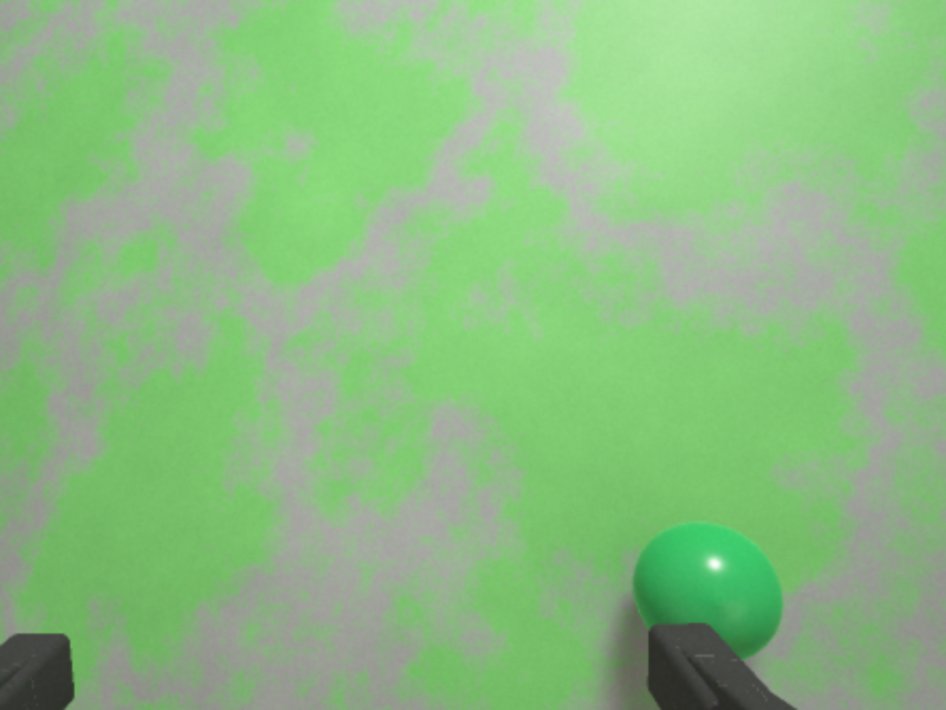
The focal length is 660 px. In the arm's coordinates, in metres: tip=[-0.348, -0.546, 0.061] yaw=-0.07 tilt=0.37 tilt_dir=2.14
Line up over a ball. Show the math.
Ball: pixel (711, 585)
Going straight down, the gripper lands at: (481, 565)
Gap right in the picture ≈ 0.071 m
Gap up in the picture ≈ 0.000 m
Picture right, in the arm's axes = (cos(yaw), sin(yaw)) = (cos(-0.07), sin(-0.07)) = (0.998, -0.070)
Picture up, in the arm's axes = (-sin(yaw), cos(yaw)) = (0.070, 0.998)
Move = gap right × picture right + gap up × picture up = 0.071 × (0.998, -0.070) + 0.000 × (0.070, 0.998) = (0.071, -0.005) m
Goal = tip + move = (-0.348, -0.546) + (0.071, -0.005) = (-0.277, -0.551) m
Distance to move = √(0.071² + (-0.005)²) = 0.071 m
Lined up before the move (within 0.02 m)? 0.071 ≥ 0.02, so no
